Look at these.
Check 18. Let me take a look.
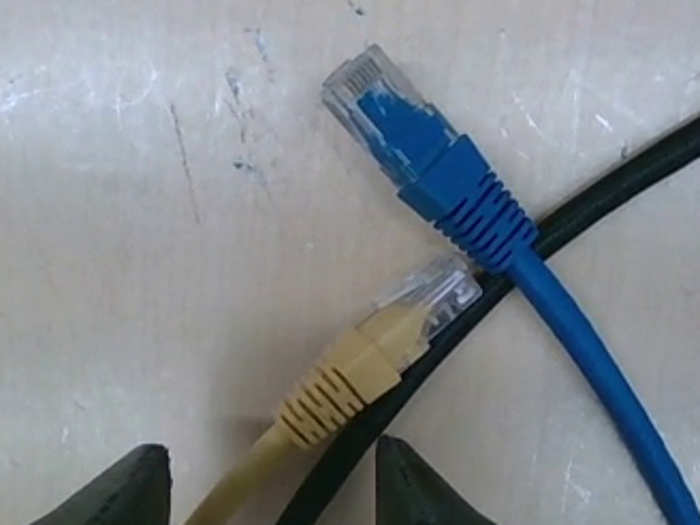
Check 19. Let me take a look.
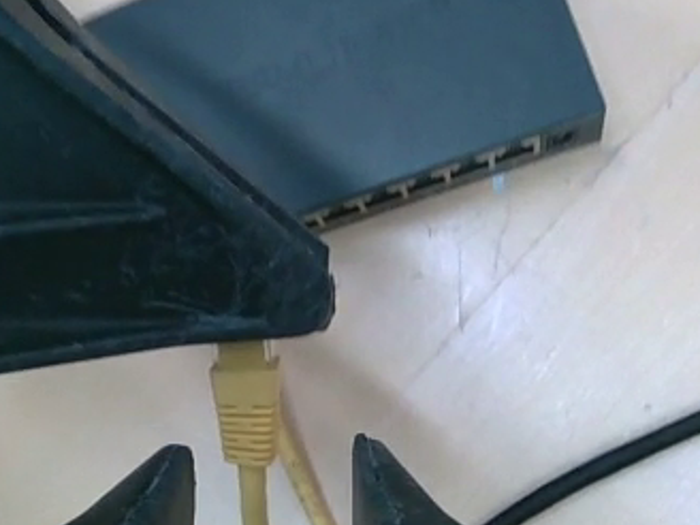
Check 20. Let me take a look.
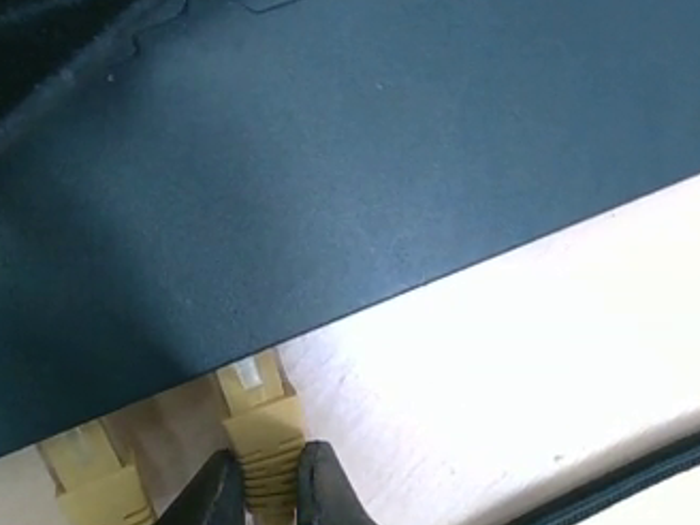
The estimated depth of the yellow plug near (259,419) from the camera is 13.9 cm.
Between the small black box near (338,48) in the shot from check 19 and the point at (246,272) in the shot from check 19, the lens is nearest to the point at (246,272) in the shot from check 19.
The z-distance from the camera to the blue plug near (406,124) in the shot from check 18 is 14.7 cm.
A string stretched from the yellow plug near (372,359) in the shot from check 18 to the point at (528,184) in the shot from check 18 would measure 4.4 cm.
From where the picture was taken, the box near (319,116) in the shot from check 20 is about 13.0 cm away.
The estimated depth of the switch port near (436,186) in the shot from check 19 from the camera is 28.0 cm.
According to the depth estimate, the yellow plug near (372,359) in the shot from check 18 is 14.8 cm from the camera.
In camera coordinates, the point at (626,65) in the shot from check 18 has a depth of 15.7 cm.
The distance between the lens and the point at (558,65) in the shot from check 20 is 13.9 cm.
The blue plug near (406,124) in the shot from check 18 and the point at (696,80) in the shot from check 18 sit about 5.4 cm from each other.
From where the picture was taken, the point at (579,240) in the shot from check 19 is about 27.5 cm away.
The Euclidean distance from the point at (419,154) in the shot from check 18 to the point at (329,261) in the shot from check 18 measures 2.9 cm.
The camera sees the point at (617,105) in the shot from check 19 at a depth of 28.3 cm.
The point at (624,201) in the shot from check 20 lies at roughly 14.4 cm from the camera.
